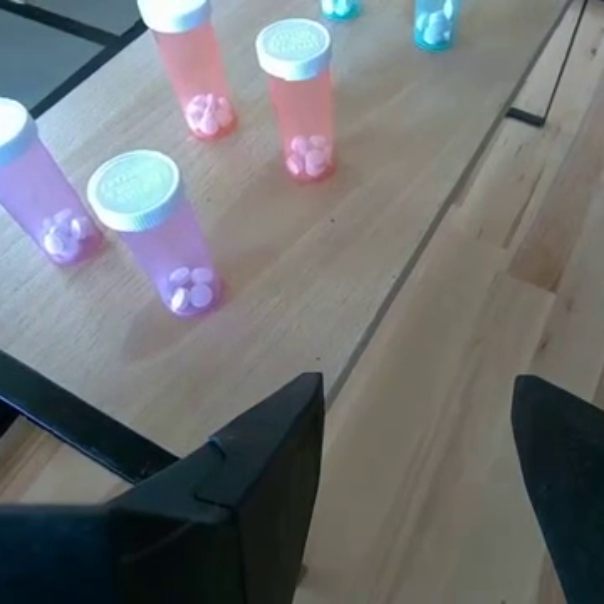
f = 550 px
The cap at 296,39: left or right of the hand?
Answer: left
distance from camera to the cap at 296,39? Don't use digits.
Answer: nineteen centimetres
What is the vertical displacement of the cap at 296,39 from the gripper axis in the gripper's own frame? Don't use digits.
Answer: eight centimetres up
